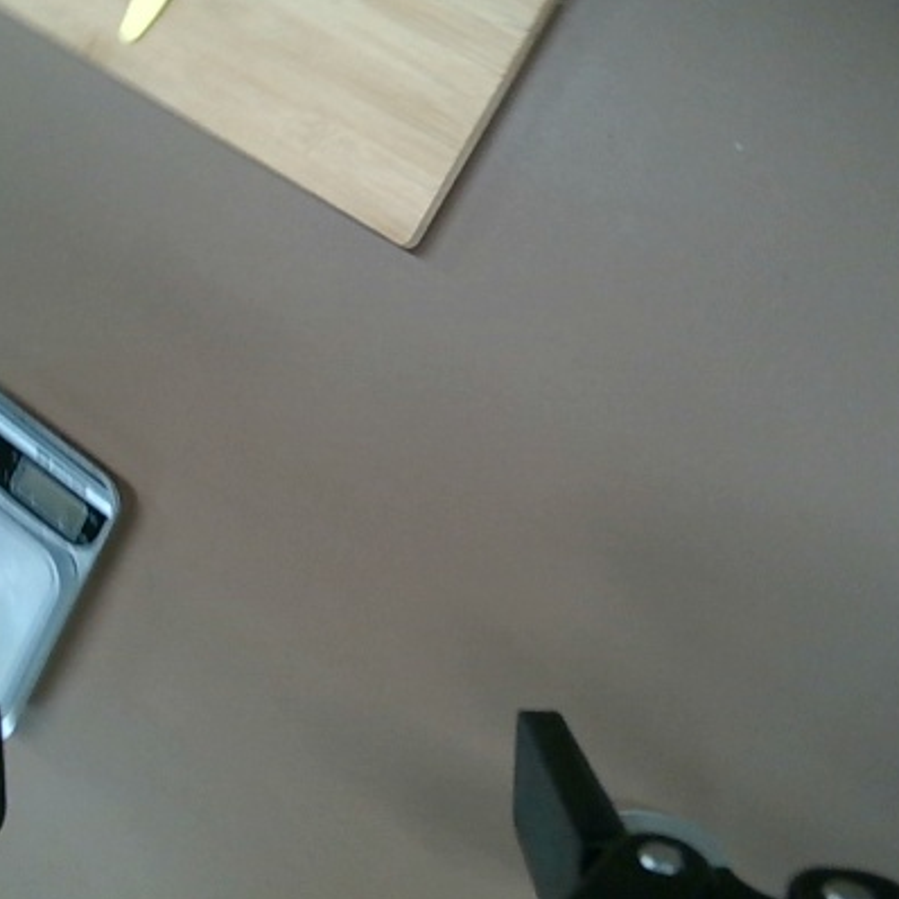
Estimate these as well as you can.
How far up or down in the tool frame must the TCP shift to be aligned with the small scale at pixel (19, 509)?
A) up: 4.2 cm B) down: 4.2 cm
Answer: B
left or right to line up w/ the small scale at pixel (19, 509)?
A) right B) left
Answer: B
